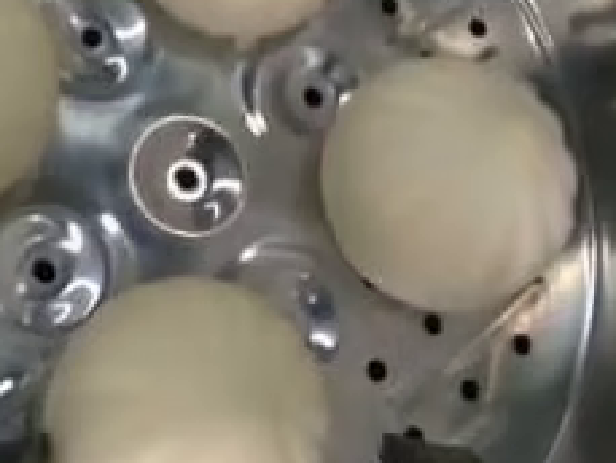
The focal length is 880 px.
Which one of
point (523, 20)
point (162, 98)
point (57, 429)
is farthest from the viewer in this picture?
point (523, 20)

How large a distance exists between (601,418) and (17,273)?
0.561 feet

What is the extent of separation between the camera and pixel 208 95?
0.266 m

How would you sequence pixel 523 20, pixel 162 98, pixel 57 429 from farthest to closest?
pixel 523 20 → pixel 162 98 → pixel 57 429

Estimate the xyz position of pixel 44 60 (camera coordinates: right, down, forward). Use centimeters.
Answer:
(-6.6, -4.2, 21.2)

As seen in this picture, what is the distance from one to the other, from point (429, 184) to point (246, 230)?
0.177 feet

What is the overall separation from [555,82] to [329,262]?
0.094 meters

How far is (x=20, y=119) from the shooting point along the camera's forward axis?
8.14 inches

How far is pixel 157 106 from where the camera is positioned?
260 mm

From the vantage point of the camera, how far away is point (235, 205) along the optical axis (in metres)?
0.260

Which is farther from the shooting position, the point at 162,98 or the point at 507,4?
the point at 507,4

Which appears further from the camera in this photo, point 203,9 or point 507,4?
point 507,4

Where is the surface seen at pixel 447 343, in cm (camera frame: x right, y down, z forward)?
(4.1, 3.4, 27.3)

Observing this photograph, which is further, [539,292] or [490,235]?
[539,292]

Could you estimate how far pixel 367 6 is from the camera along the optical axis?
11.49 inches

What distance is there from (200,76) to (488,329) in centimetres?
11.6

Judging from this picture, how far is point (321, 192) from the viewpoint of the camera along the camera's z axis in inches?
10.47

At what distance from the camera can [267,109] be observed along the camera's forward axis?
272 millimetres

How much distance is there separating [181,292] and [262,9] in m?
0.085

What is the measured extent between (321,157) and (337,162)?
0.039 ft

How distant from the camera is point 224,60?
0.271 meters

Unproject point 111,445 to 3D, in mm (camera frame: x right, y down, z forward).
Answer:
(-50, 54, 217)

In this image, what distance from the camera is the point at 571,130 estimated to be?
11.43 inches
